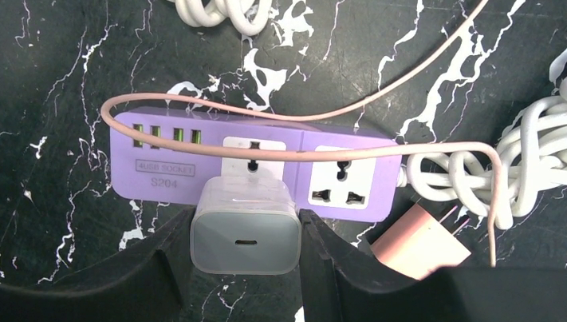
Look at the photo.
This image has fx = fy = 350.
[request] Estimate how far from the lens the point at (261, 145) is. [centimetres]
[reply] Looks like 18.6 centimetres.
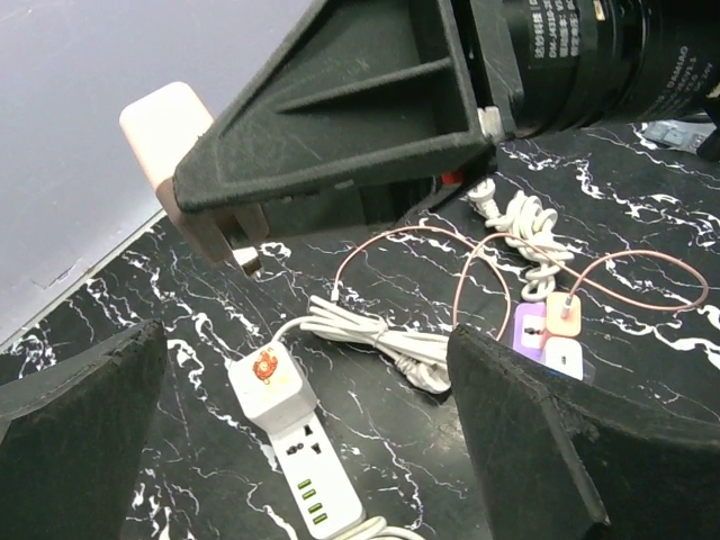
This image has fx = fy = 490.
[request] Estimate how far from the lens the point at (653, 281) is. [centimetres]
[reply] Looks like 53.1 centimetres.
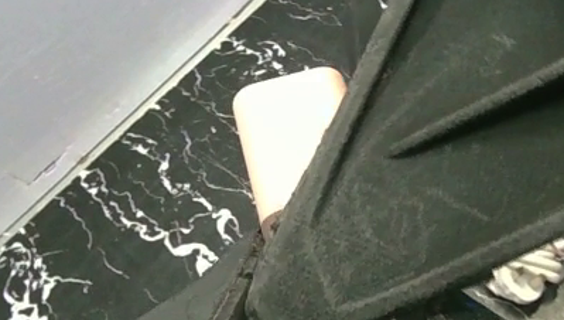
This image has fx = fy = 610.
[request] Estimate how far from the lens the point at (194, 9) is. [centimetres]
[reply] Looks like 72.2 centimetres.
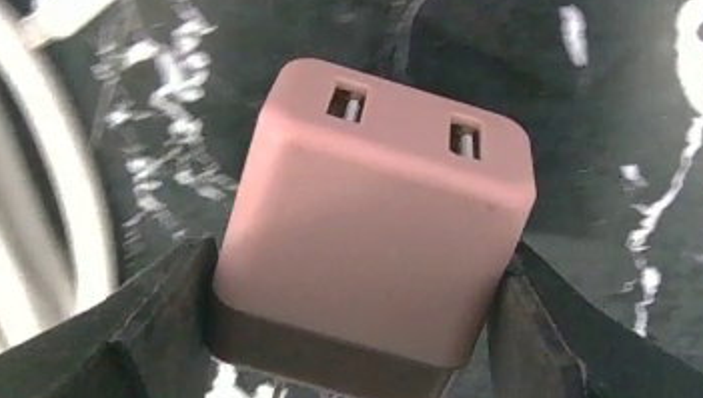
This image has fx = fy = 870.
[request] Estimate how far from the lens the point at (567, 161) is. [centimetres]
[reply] Looks like 15.1 centimetres.
